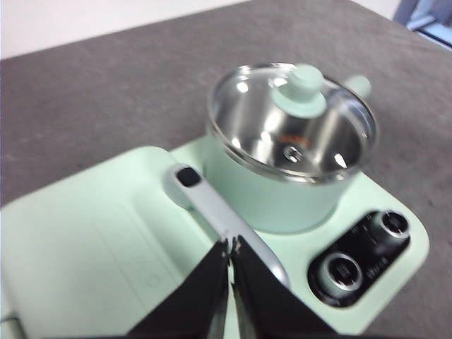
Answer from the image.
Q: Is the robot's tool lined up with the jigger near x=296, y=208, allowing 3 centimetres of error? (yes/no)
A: This photo doesn't show any jigger.
